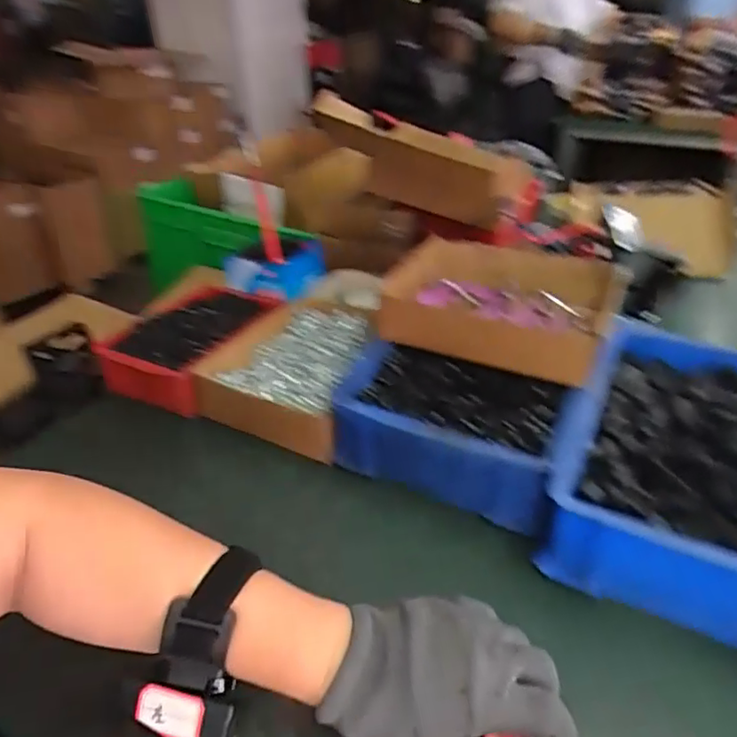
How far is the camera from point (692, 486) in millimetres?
465

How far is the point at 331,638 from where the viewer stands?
316mm

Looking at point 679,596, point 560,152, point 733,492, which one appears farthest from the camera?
point 560,152

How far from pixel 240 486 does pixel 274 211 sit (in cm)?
87.5

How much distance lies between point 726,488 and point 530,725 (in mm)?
276

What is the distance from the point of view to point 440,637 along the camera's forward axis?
31.1 centimetres

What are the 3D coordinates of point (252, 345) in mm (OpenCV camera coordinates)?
(-135, -26, 675)

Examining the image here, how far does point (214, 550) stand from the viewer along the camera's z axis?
13.12 inches

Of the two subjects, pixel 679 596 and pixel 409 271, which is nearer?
pixel 679 596

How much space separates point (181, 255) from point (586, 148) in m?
1.68

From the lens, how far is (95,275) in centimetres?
256.8

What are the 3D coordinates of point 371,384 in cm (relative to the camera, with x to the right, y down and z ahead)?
(0.3, 1.6, 56.0)

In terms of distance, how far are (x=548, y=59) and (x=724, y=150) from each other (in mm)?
884

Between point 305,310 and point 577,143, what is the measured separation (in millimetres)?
2084

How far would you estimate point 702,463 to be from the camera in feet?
1.55

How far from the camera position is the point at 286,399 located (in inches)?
22.96

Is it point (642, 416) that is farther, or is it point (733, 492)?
point (642, 416)

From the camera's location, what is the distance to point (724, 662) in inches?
15.45

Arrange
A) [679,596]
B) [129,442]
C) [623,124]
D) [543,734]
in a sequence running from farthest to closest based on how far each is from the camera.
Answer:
[623,124] → [129,442] → [679,596] → [543,734]

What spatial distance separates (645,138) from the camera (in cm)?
214.7

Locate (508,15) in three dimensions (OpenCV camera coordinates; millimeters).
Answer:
(588, -1483, 2432)

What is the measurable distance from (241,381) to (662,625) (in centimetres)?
43.4

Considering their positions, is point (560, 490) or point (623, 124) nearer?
point (560, 490)
